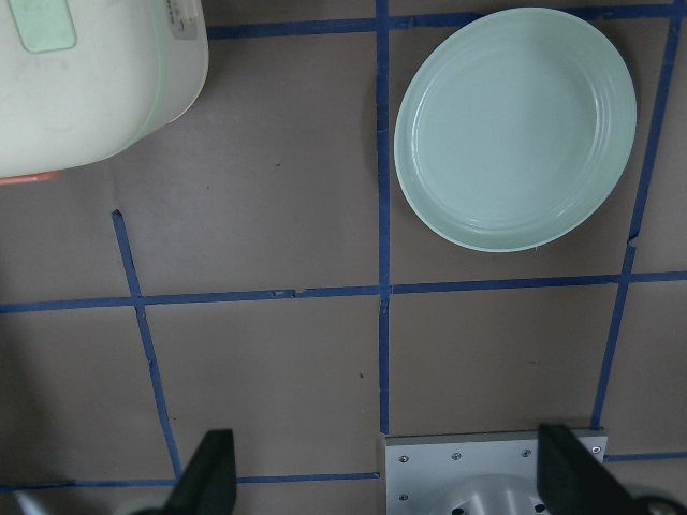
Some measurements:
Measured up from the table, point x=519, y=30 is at 1.8 centimetres.
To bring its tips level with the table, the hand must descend 31.6 centimetres.
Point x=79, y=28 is 18.4 centimetres above the table.
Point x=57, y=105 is 18.4 centimetres above the table.
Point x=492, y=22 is 2.2 centimetres above the table.
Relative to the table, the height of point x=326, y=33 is 0.0 centimetres.
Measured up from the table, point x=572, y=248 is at 0.0 centimetres.
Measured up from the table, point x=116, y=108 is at 17.8 centimetres.
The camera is 43.8 centimetres above the table.
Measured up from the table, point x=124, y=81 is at 17.7 centimetres.
